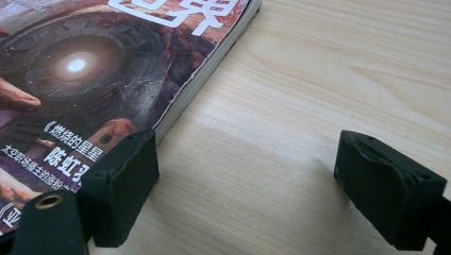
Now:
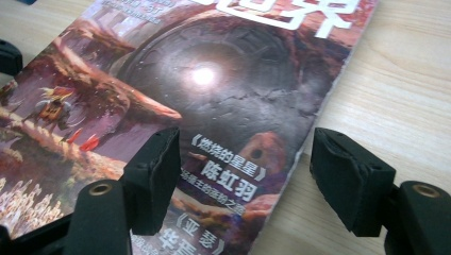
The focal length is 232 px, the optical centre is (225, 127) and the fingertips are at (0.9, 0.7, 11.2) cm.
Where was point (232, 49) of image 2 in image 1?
[112, 41]
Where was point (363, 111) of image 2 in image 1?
[226, 103]
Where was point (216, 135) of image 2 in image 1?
[72, 122]
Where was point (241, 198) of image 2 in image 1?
[77, 183]
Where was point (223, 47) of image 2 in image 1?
[105, 39]
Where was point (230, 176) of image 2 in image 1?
[72, 162]
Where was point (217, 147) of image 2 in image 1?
[69, 133]
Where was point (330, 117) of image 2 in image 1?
[195, 108]
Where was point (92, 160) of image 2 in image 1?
out of view
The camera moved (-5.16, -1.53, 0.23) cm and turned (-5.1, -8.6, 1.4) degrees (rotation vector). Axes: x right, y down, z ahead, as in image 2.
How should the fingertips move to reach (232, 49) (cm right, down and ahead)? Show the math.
Match in image 1: (112, 41)
Lens distortion: small
With the camera's turn undone = (112, 41) rotated by (5.1, 8.6, -1.4) degrees = (147, 25)
Parallax in x = 147 - 232 = -85 px
Pixels from centre = 147 - 225 = -78 px
Depth = (focal length * move right - pixels from centre * move ahead) / parallax = (232 * (-5.16) - (-78) * 0.23) / (-85) = (-1197.12 - (-17.94)) / (-85) = -1179.18 / (-85) = 13.9 cm
Right of the camera = (x - centre x) * depth / focal length = (232 - 225) * 13.9 / 232 = 0.4 cm
Down from the camera = (y - centre y) * depth / focal length = (49 - 127) * 13.9 / 232 = -4.7 cm
Offset = (right, down, depth) - fingertips = (0.4, -4.7, 13.9) - (0.9, 0.7, 11.2) = (-0.5, -5.4, 2.7) cm
If I closed now, would that point be between the fingertips? no
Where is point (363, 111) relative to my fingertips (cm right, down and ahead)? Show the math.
Match in image 1: (226, 103)
Lens distortion: small
With the camera's turn undone = (226, 103) rotated by (5.1, 8.6, -1.4) degrees = (261, 81)
Parallax in x = 261 - 363 = -102 px
Pixels from centre = 261 - 225 = 36 px
Depth = (focal length * move right - pixels from centre * move ahead) / parallax = (232 * (-5.16) - 36 * 0.23) / (-102) = (-1197.12 - 8.28) / (-102) = -1205.4 / (-102) = 11.8 cm
Right of the camera = (x - centre x) * depth / focal length = (363 - 225) * 11.8 / 232 = 7.0 cm
Down from the camera = (y - centre y) * depth / focal length = (111 - 127) * 11.8 / 232 = -0.8 cm
Offset = (right, down, depth) - fingertips = (7.0, -0.8, 11.8) - (0.9, 0.7, 11.2) = (6.1, -1.5, 0.6) cm
If I closed now, would that point be between the fingertips? no
